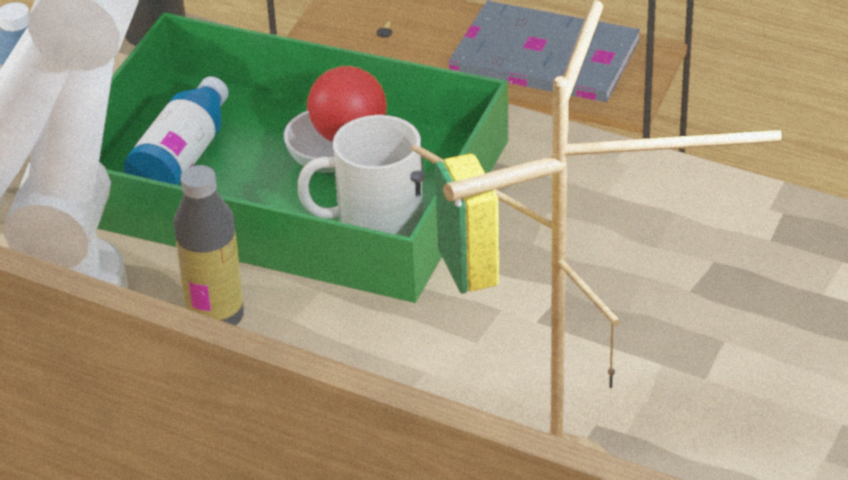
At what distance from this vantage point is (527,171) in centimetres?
158.5

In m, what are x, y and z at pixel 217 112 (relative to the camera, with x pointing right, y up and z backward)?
(-0.207, 0.128, -2.182)

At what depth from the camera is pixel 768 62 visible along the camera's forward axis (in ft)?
12.550

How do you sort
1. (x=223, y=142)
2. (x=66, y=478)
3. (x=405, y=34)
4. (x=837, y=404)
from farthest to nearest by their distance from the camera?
(x=405, y=34) > (x=223, y=142) > (x=837, y=404) > (x=66, y=478)

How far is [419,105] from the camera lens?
220.6 centimetres

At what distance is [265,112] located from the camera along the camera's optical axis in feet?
7.360

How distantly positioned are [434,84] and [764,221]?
14.09 inches

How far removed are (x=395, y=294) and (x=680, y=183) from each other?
1.056ft

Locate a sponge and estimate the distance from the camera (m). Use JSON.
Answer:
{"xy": [467, 228], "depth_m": 1.582}

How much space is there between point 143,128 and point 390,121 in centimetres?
30.9

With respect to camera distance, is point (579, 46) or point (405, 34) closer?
point (579, 46)

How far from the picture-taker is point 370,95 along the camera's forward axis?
2.107m

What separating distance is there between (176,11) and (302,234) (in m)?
0.425

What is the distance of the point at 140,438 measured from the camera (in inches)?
57.69

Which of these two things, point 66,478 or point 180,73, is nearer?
point 66,478

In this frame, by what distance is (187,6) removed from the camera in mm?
4018

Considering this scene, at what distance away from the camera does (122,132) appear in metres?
2.218

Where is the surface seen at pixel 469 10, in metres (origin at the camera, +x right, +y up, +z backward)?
(0.072, 0.361, -3.418)
